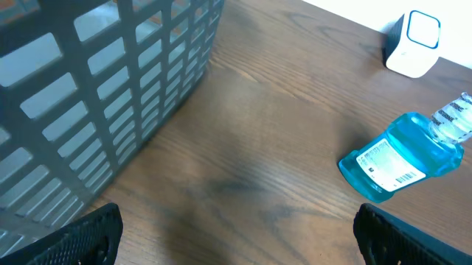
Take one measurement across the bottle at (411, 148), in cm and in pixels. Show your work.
True size ≈ 7.5 cm
Opposite edges: (398, 117), (425, 179)
Apparent size = sqrt((425 - 398)^2 + (179 - 117)^2) = 68 px
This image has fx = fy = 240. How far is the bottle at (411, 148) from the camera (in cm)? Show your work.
Depth = focal length * true size / apparent size = 240 * 7.5 / 68 = 26.5 cm
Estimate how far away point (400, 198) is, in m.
0.355
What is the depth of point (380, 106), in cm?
45.3
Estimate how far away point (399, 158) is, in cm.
27.0
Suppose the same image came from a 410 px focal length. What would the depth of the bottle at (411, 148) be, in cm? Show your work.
Depth = focal length * true size / apparent size = 410 * 7.5 / 68 = 45.2 cm
